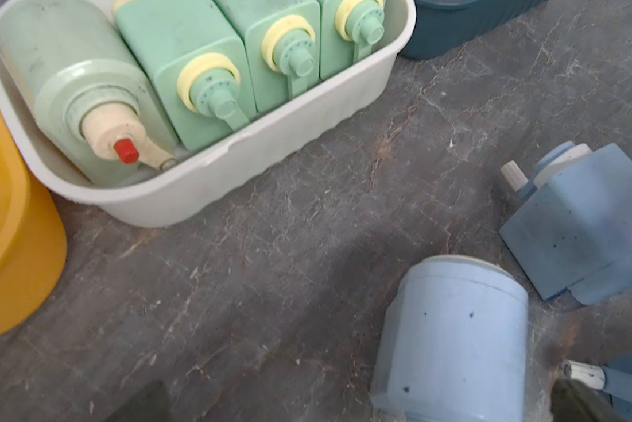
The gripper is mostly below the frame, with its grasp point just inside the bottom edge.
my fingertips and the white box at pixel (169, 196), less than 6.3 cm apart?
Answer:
No.
